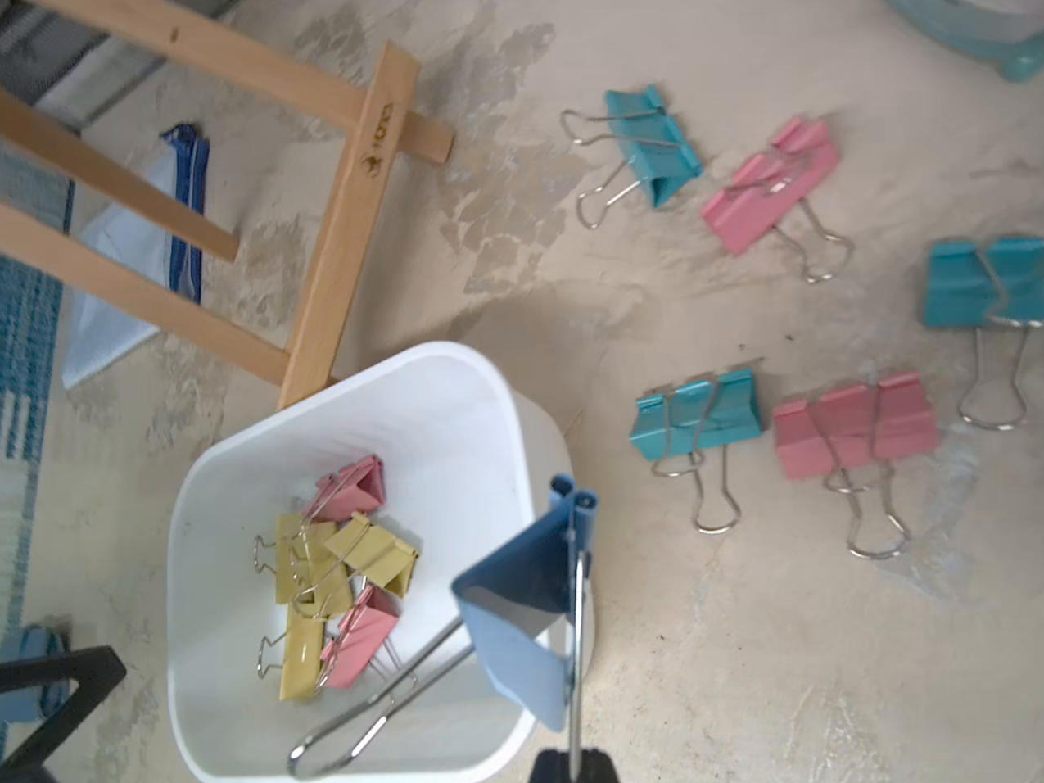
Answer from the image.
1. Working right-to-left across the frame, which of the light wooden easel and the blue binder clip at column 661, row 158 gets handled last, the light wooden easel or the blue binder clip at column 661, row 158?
the light wooden easel
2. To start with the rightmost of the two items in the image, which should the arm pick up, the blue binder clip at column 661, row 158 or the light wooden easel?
the blue binder clip
